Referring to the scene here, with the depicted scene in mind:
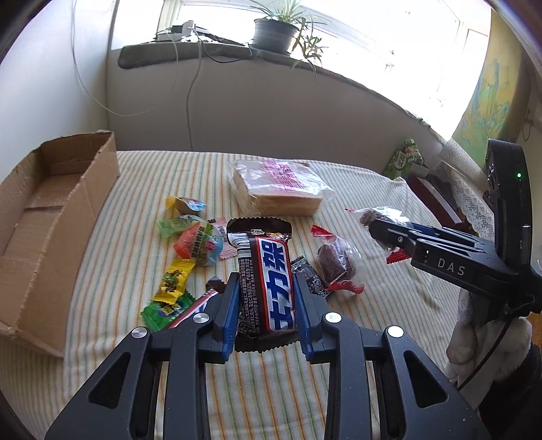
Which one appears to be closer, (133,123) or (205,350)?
(205,350)

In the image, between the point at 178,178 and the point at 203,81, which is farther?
the point at 203,81

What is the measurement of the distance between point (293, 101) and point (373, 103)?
327 mm

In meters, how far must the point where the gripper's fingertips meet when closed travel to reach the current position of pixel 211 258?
0.068

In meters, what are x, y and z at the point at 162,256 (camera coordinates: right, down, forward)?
(-0.097, 0.029, 0.175)

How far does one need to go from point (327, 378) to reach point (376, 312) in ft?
0.294

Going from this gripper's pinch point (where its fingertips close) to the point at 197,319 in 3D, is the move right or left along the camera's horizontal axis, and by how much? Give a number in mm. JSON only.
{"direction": "left", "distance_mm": 28}

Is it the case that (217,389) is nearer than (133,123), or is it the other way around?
(217,389)

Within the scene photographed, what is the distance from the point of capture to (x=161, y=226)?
0.619ft

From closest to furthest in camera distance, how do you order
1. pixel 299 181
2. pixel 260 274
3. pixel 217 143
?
pixel 260 274 → pixel 299 181 → pixel 217 143

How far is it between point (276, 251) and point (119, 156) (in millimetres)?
302

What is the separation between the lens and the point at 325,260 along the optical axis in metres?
0.196

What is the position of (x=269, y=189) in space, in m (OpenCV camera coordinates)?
(0.002, -0.037, 0.219)

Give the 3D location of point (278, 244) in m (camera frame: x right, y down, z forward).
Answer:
(0.006, 0.011, 0.119)

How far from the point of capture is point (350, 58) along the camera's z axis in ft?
3.447

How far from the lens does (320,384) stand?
12.6 cm

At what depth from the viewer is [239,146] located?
0.655 m

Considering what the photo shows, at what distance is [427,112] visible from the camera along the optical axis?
138.1 centimetres

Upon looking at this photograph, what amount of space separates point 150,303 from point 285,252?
11.4 centimetres

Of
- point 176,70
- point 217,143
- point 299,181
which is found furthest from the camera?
point 217,143

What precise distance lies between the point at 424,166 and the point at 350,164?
40.7cm

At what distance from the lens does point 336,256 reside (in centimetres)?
18.7

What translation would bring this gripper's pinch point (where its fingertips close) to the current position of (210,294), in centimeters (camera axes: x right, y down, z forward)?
(-4.2, 1.7, 1.2)

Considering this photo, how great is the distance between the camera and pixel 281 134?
65.5 centimetres

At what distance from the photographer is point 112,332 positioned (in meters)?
0.110

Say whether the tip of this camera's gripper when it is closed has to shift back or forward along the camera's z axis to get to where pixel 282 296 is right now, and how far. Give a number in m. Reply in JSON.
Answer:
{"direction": "back", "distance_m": 0.029}

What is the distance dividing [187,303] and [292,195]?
153mm
